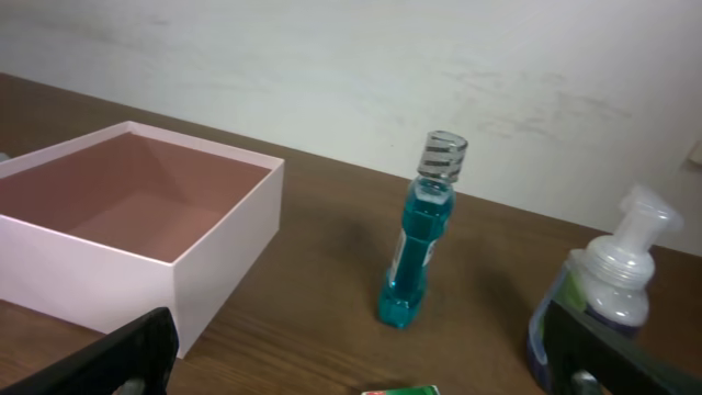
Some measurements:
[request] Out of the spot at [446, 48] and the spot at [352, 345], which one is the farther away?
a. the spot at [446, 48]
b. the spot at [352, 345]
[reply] a. the spot at [446, 48]
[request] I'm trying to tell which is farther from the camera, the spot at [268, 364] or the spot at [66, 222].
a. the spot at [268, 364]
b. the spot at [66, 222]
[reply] b. the spot at [66, 222]
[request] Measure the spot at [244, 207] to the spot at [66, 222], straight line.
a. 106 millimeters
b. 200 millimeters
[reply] b. 200 millimeters
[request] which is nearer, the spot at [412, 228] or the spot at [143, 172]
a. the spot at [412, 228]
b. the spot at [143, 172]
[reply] a. the spot at [412, 228]
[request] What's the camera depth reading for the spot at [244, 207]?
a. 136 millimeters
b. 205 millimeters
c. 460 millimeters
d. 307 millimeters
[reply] d. 307 millimeters
